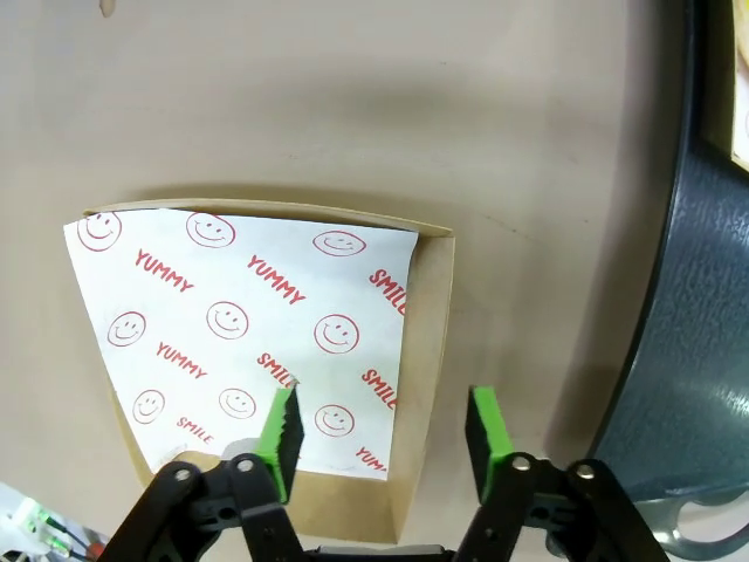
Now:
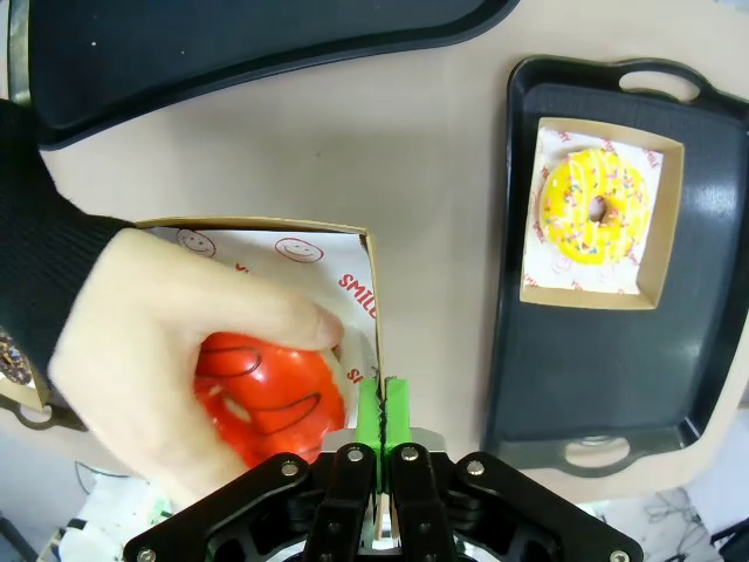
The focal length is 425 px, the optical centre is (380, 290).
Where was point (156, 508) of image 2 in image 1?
[40, 514]
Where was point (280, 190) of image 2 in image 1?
out of view
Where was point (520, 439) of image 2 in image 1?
hidden
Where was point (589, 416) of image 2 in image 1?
[726, 455]
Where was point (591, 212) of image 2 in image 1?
out of view
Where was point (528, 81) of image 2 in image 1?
out of view
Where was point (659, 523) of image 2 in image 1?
out of view
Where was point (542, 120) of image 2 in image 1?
out of view
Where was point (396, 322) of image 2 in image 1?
[409, 201]
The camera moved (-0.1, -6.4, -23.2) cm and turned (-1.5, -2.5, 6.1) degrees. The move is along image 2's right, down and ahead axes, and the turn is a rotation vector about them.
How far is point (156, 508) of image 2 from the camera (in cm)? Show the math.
Same point in image 1: (40, 514)
Lens distortion: too large to triangulate
Depth by eye ≈ 66.9 cm
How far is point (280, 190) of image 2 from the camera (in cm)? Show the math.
Same point in image 1: out of view, so can't triangulate
Depth by eye ≈ 33.5 cm
